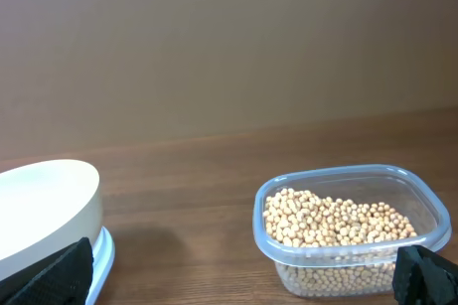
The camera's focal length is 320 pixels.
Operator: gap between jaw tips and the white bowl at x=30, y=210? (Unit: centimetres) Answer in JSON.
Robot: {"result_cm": 37.5}
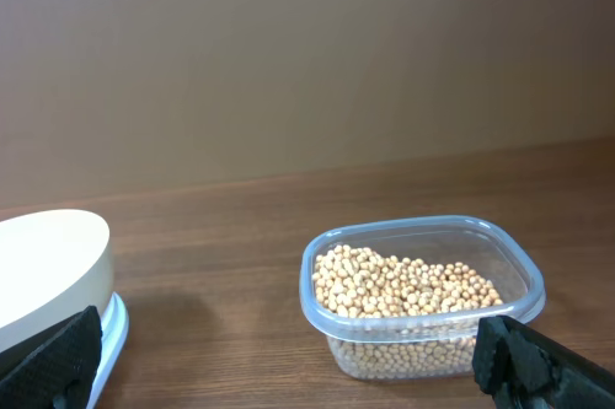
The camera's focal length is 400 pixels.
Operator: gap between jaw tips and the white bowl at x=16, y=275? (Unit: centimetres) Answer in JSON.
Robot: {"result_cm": 37.7}
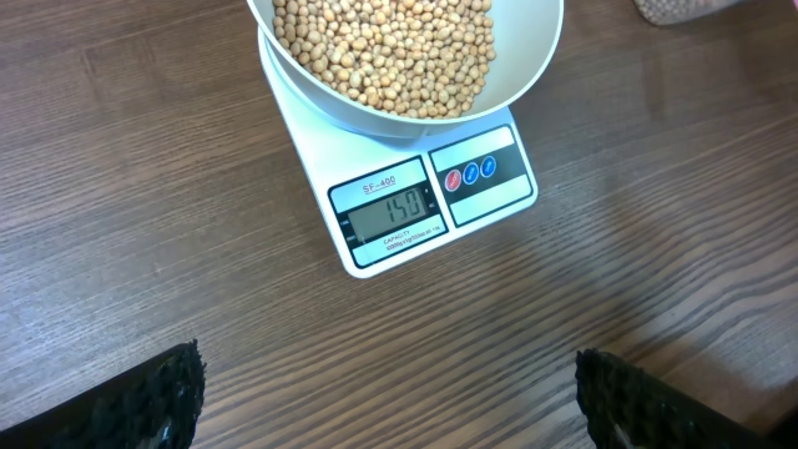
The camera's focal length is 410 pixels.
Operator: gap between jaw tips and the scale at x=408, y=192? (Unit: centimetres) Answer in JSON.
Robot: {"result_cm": 18.0}
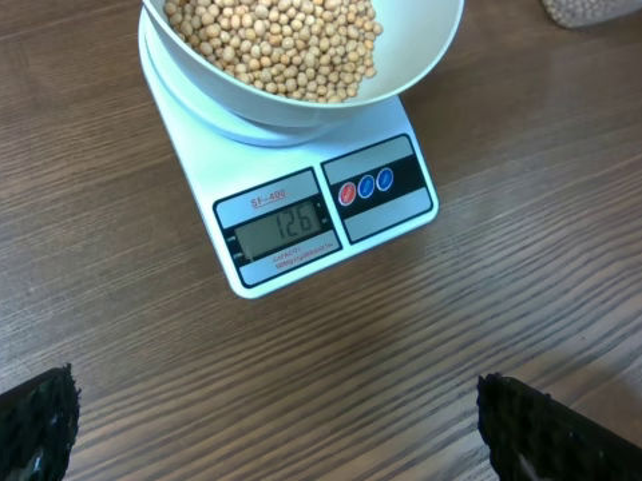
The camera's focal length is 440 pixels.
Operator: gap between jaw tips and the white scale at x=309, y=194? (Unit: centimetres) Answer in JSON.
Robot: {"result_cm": 18.5}
